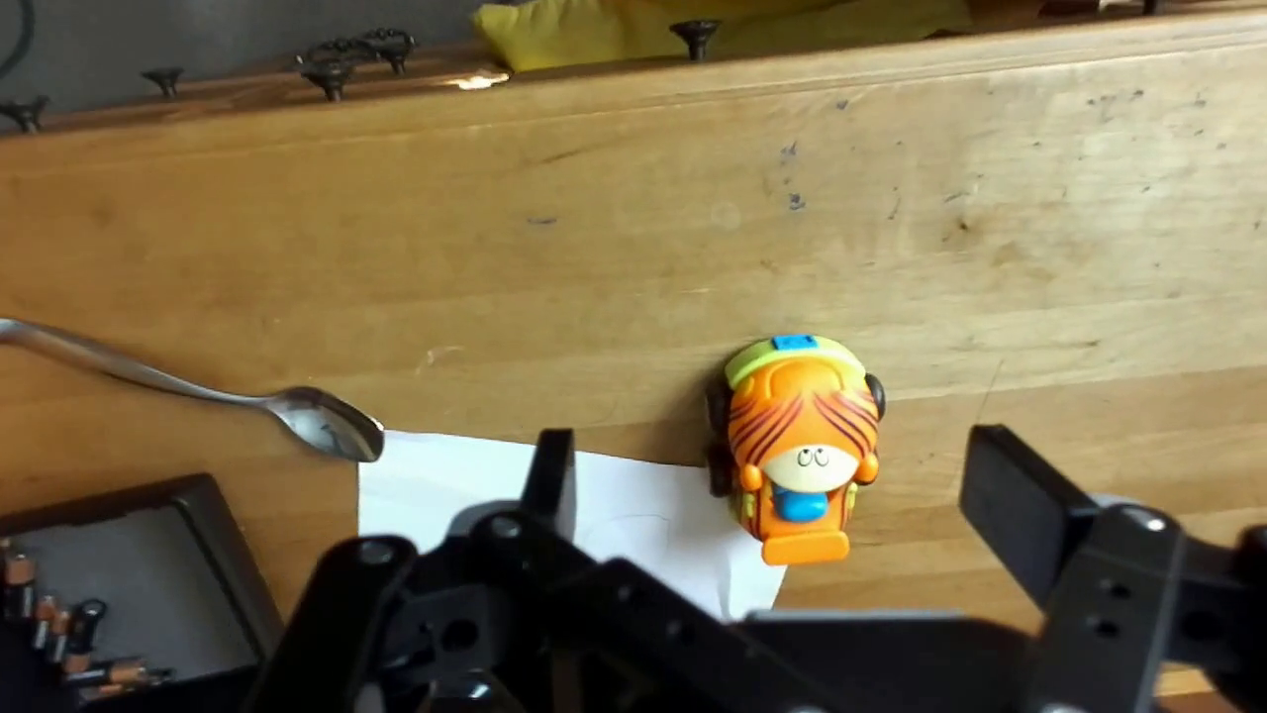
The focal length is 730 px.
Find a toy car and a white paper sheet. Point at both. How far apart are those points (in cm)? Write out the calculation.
Toy car: pixel (798, 397), depth ~ 36.4 cm
White paper sheet: pixel (653, 521), depth ~ 46.3 cm
Gap across the image ~ 10.9 cm
Depth gap = 46.3 - 36.4 = 9.9 cm
Straight-line distance = sqrt(gap across the image**2 + depth gap**2) = sqrt(10.9**2 + 9.9**2) = 14.7 cm
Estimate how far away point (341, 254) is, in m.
0.37
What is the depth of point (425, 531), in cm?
46.0
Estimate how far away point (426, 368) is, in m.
0.41
